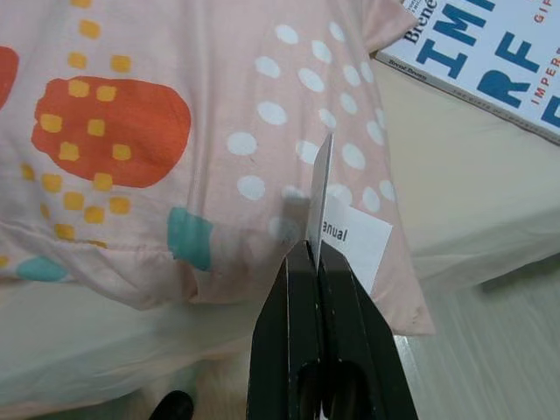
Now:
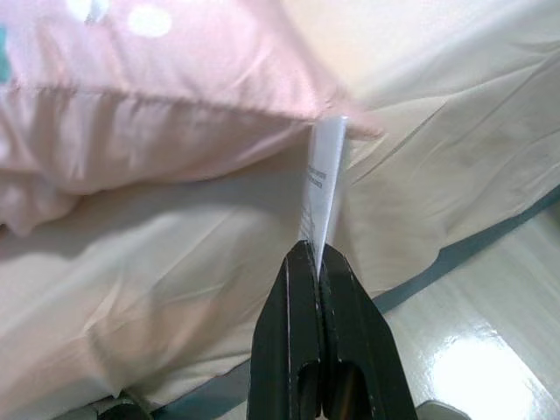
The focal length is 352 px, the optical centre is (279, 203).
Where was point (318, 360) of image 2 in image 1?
on the gripper
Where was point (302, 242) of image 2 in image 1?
on the gripper
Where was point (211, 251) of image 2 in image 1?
hidden
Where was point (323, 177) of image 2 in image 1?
moved
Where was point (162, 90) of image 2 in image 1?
hidden
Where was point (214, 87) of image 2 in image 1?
hidden
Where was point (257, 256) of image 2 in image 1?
hidden
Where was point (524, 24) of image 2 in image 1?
[537, 203]
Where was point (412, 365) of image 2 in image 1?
hidden
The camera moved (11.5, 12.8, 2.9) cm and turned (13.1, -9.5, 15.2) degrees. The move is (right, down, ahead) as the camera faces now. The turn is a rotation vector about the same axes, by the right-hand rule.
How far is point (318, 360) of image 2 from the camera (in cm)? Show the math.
In image 1: it moves with the camera, so can't triangulate
Depth by eye ≈ 6.7 cm
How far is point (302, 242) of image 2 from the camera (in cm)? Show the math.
In image 1: it moves with the camera, so can't triangulate
Depth by eye ≈ 10.4 cm
